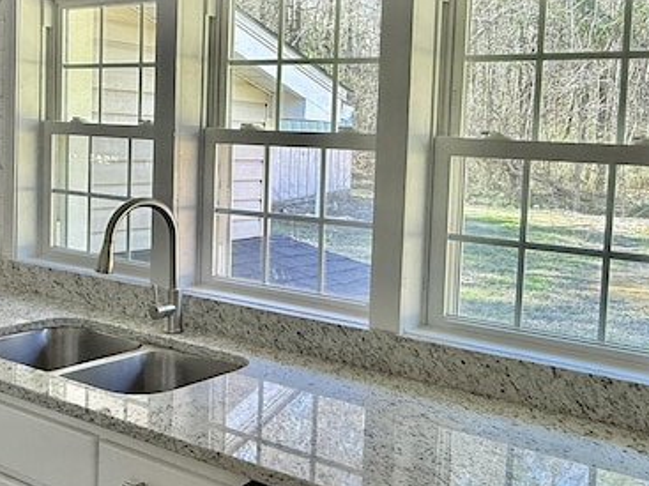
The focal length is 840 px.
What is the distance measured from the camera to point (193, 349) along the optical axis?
7.56ft

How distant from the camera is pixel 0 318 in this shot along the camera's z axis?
8.30 feet

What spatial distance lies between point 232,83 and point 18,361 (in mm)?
1043

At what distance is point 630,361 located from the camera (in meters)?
1.87

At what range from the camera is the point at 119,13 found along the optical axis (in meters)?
2.88

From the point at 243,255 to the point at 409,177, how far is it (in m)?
0.72

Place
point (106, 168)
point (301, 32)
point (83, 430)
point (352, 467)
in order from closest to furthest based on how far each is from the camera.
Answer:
point (352, 467) < point (83, 430) < point (301, 32) < point (106, 168)

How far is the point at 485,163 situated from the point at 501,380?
53 centimetres

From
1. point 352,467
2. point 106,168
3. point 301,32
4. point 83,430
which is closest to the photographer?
point 352,467

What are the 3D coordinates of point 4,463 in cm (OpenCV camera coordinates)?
(-76, 53, 200)

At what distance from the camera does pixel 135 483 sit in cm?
173

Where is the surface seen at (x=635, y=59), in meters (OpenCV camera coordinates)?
(0.68, -0.40, 1.85)

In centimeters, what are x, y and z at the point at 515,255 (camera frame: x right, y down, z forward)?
(46, 3, 206)

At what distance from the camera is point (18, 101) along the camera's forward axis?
2.97 metres

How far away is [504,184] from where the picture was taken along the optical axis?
207 cm

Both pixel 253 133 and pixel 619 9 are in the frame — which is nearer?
pixel 619 9

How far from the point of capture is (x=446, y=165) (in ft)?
7.00

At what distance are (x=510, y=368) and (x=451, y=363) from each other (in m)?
0.15

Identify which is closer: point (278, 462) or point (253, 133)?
point (278, 462)

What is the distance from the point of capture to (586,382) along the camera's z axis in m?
1.83

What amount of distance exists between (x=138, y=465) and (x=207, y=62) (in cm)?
134

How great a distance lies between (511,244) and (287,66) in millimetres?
859
